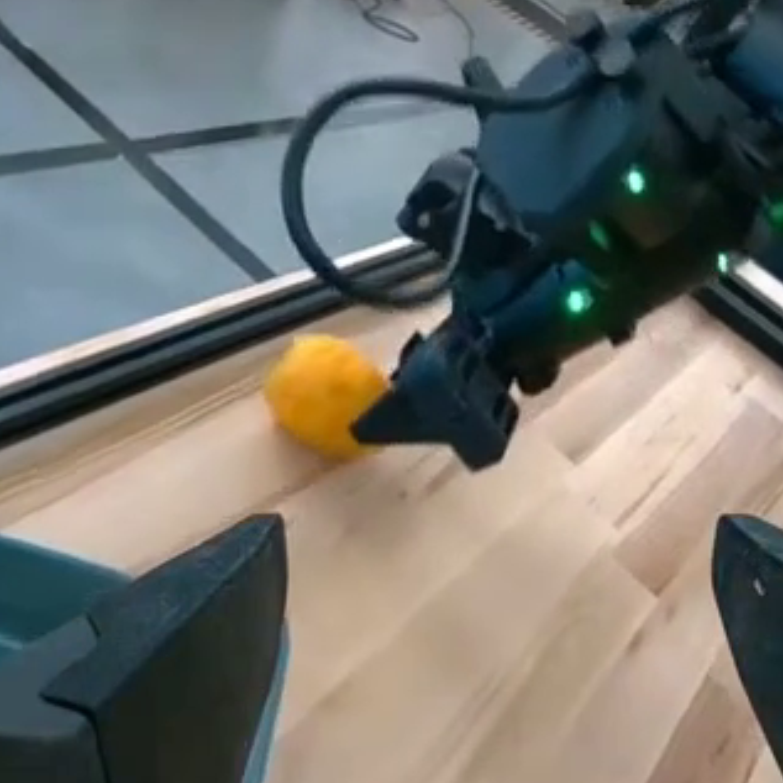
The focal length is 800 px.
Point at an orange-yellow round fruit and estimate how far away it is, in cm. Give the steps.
Location: (324, 386)
Endpoints: (302, 443), (351, 346)
Apparent span = √((351 - 302)² + (443 - 346)²) = 109 px
Real span ≈ 5.8 cm
Distance = focal length × real span / apparent span = 800 × 5.8 / 109 = 42.6 cm
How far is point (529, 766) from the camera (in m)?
0.365
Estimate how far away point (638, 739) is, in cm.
39.9
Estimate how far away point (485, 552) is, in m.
0.446
